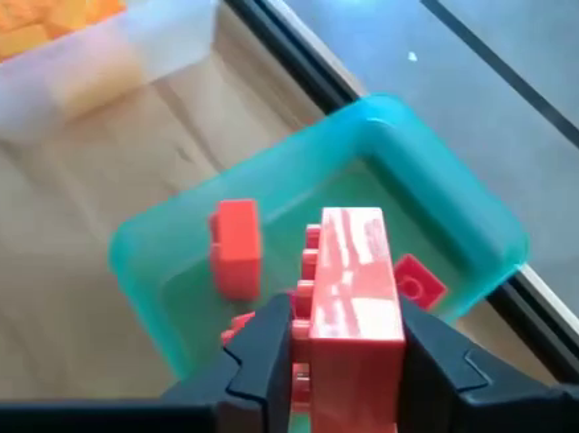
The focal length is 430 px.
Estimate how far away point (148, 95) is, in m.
0.314
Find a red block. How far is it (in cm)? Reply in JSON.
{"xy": [423, 289], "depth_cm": 25.2}
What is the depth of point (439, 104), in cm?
153.1
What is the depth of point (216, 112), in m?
0.316
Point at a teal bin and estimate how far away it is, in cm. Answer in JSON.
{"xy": [368, 159], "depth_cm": 30.1}
